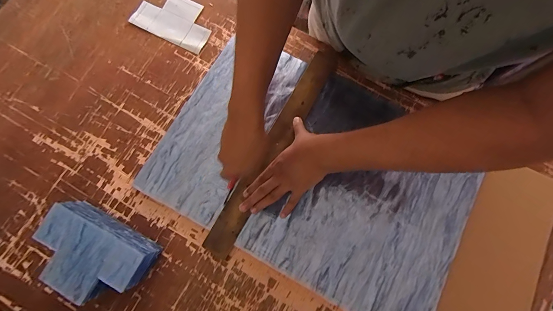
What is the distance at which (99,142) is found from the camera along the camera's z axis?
0.553 metres

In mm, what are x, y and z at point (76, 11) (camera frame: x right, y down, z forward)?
(-434, -314, 616)

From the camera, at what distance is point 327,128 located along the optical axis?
0.550 m

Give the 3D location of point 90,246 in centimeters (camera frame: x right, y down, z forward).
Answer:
(-29.1, 14.2, 45.1)

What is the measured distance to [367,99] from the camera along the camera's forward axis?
57.6 cm

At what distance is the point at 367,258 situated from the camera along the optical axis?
488 millimetres

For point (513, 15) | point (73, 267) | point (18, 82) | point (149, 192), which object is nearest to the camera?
point (513, 15)

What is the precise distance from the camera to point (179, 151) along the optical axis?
53.7 cm

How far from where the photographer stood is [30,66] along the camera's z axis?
0.587 meters

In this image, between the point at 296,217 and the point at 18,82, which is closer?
the point at 296,217

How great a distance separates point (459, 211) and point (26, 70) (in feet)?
2.917

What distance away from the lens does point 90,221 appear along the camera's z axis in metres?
0.462

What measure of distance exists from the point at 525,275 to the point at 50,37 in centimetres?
104.4

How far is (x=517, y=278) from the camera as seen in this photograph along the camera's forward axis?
50.1 centimetres

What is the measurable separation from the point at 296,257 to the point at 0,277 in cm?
52.4

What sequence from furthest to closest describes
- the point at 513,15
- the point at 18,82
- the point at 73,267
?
the point at 18,82 > the point at 73,267 > the point at 513,15

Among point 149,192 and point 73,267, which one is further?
point 149,192

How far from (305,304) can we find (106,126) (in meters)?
0.503

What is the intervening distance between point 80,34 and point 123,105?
0.195 metres

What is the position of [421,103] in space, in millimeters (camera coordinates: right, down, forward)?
(294, -106, 557)

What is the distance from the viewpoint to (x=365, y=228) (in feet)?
1.639

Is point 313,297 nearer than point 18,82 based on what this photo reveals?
Yes

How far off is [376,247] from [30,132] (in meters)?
0.688
